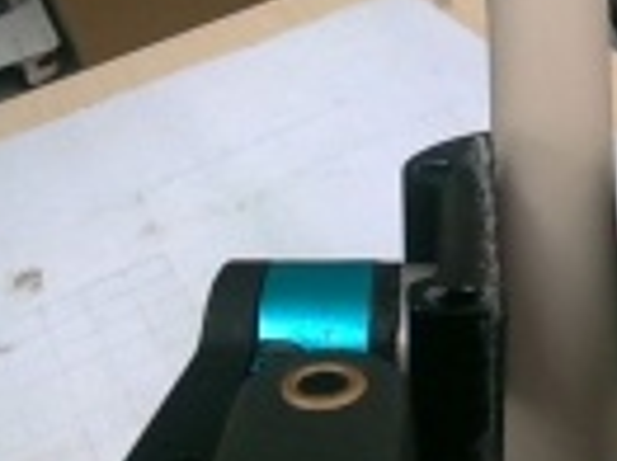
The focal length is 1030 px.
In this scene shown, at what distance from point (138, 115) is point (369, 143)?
0.18m

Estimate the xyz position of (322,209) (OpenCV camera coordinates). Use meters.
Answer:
(0.010, -0.013, 0.599)

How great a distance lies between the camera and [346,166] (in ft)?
2.06

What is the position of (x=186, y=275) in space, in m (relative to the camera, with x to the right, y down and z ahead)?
(-0.065, 0.024, 0.582)

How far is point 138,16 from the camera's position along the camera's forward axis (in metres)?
2.15

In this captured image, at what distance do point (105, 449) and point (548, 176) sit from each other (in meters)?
0.42

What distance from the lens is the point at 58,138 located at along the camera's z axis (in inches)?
29.07

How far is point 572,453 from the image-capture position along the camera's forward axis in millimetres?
103

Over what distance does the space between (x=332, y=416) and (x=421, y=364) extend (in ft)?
0.04

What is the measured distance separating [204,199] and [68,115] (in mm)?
175

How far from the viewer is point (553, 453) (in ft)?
0.34

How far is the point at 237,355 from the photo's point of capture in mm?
81

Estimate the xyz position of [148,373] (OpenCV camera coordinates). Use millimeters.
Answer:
(-76, 70, 525)

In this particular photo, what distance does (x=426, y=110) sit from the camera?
0.66 m

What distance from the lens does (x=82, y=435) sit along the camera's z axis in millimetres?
504

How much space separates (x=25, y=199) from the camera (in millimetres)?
684

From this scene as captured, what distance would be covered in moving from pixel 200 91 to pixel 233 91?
2.6 centimetres
